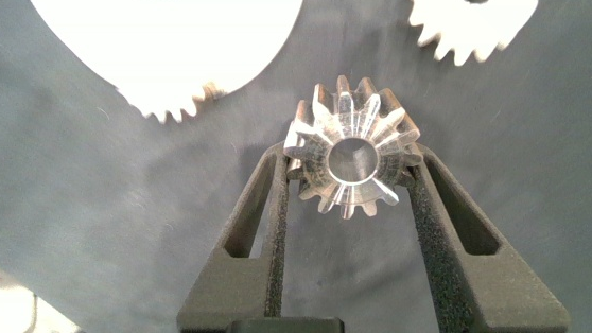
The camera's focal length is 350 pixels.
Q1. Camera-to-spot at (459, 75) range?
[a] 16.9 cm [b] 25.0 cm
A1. [a]

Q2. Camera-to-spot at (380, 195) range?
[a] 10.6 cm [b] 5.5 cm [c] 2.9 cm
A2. [a]

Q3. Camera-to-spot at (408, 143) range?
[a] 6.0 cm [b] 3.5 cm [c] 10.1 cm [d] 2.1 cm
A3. [c]

